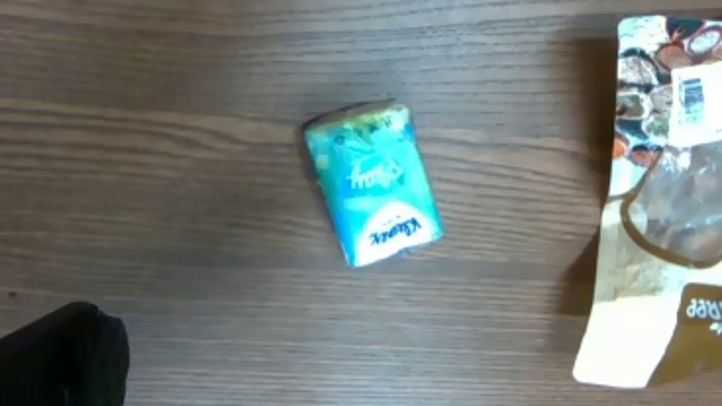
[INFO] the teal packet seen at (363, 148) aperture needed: 0.049 meters
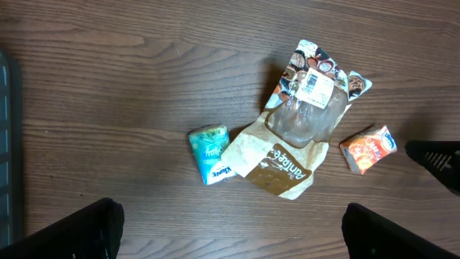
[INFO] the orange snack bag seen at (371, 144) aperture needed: 0.049 meters
